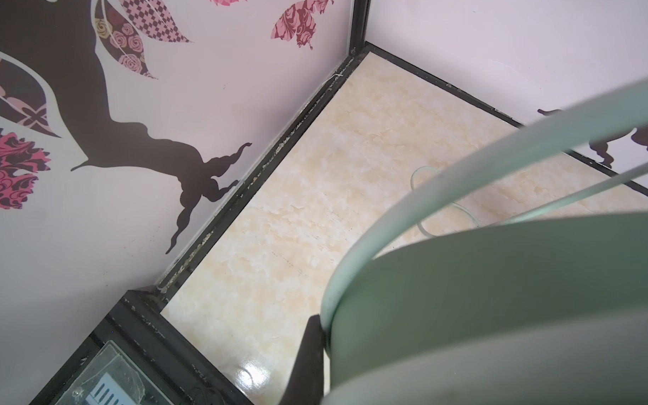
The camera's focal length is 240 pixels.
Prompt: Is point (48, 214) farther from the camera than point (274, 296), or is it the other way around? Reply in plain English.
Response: Comparing point (48, 214) with point (274, 296), the object at greater depth is point (274, 296).

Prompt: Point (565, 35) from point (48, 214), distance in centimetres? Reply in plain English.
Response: The direct distance between point (565, 35) and point (48, 214) works out to 80.2 centimeters.

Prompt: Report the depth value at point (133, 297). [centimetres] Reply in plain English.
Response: The distance between the lens and point (133, 297) is 42.1 centimeters.

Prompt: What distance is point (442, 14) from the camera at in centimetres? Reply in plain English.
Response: Point (442, 14) is at a depth of 48.9 centimeters.

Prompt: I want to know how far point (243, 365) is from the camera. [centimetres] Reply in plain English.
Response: The distance between the camera and point (243, 365) comes out to 38.9 centimeters.

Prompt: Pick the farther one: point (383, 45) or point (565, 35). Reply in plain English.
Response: Between point (383, 45) and point (565, 35), the more distant from the lens is point (383, 45).

